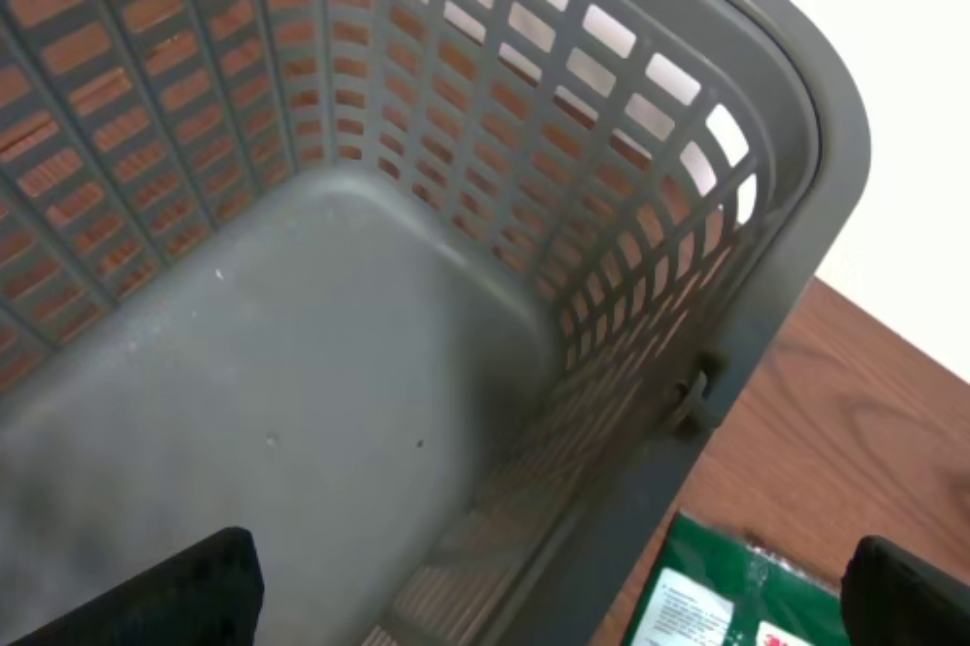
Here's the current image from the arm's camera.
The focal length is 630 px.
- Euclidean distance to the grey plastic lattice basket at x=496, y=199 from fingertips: 342 mm
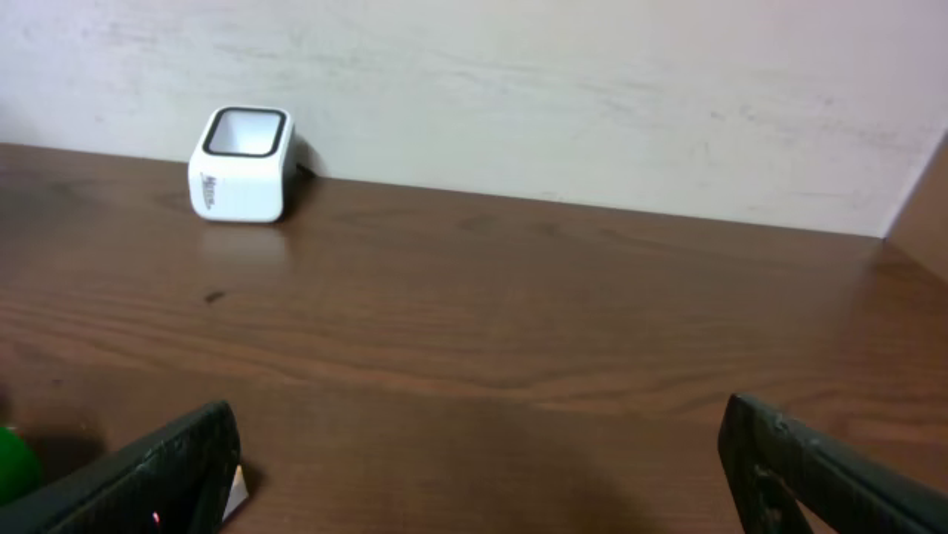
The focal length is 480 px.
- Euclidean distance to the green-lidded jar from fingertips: 237 mm
